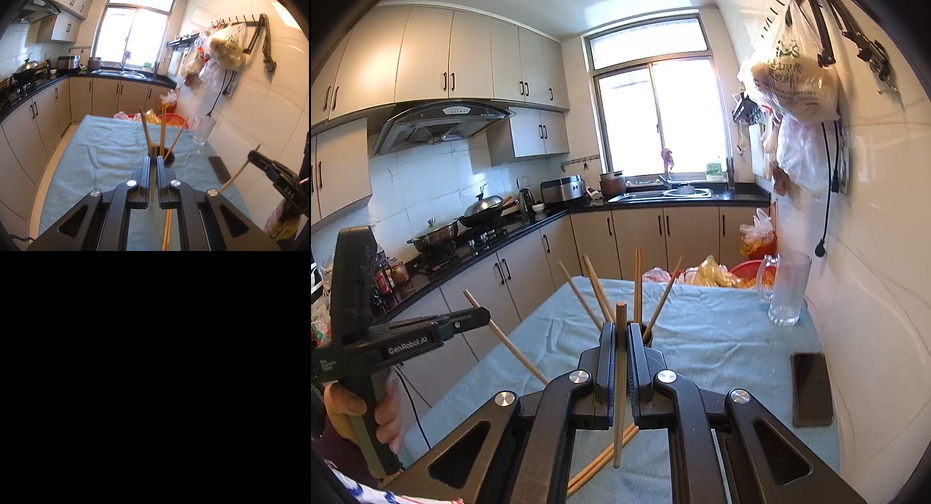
far object pixel (560, 383) vs pixel (572, 240): pixel (572, 240)
3D dist pixel (572, 240) to pixel (786, 232): 1.5 m
pixel (476, 218) depth value: 1.3 m
depth difference (pixel (610, 236) farther than pixel (786, 232)): 0.8 m
